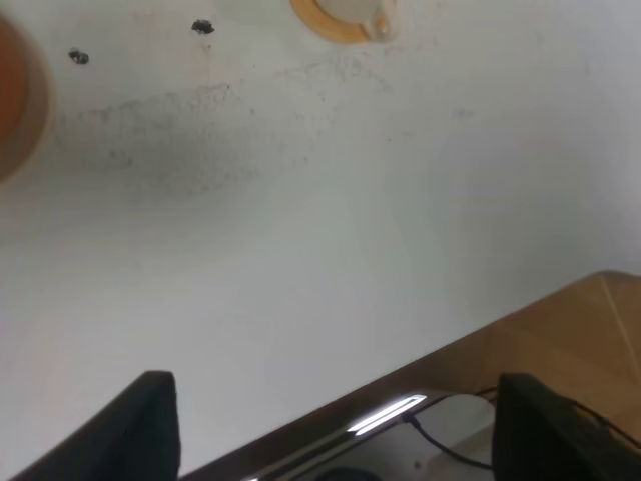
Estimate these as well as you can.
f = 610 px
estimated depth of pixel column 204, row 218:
0.341 m.
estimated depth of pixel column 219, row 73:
0.356 m.
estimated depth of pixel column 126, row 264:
0.326 m.
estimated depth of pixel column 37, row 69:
0.323 m.
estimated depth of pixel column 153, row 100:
0.342 m.
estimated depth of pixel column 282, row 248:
0.352 m.
